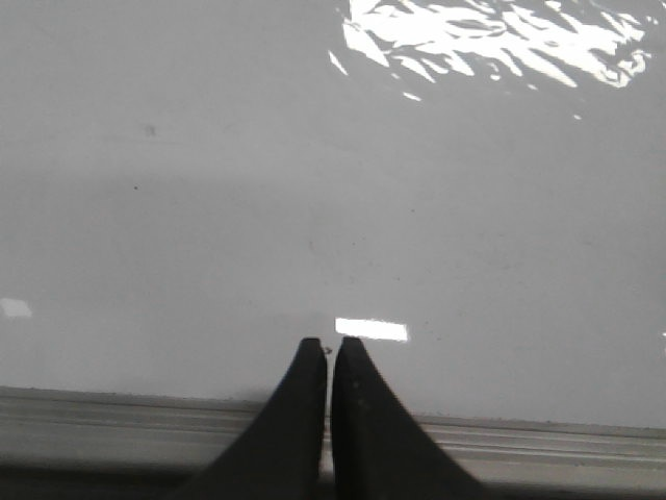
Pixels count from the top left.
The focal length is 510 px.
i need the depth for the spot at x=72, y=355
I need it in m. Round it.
0.15 metres.

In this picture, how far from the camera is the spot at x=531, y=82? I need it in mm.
166 millimetres.

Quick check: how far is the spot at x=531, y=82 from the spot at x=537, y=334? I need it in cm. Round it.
8 centimetres.

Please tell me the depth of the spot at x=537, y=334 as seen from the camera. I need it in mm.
153 millimetres.

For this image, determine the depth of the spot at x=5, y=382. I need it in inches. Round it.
6 inches.

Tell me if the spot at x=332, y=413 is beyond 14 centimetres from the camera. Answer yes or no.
No.

